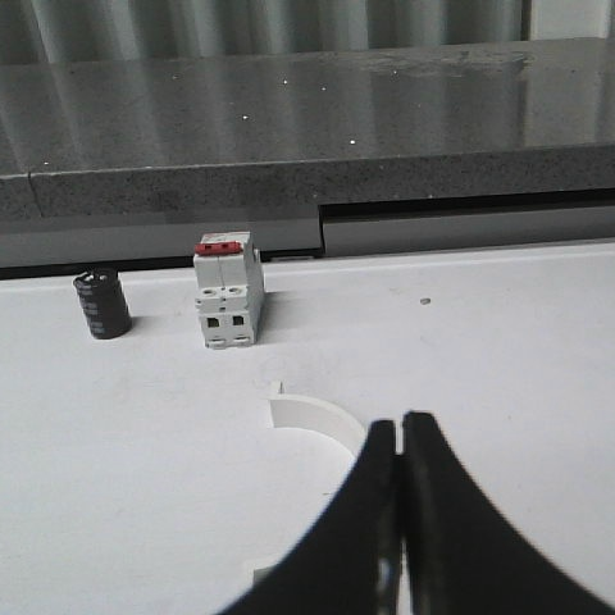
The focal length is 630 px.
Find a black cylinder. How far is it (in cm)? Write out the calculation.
Location: (104, 304)
Endpoints: (92, 268), (113, 338)
Size in pixels = √((113 − 92)² + (338 − 268)²) = 73 px
Physical size ≈ 5.5 cm
Depth = focal length × physical size ÷ size in pixels = 630 × 5.5 ÷ 73 = 47.5 cm
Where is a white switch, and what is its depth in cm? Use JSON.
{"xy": [227, 291], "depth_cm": 44.7}
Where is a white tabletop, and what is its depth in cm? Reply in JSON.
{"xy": [605, 385], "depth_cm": 40.9}
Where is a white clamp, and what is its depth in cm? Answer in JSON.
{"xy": [309, 418], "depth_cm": 37.7}
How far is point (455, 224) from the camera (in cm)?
57.8
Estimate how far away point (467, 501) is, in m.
0.083
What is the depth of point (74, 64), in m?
0.996
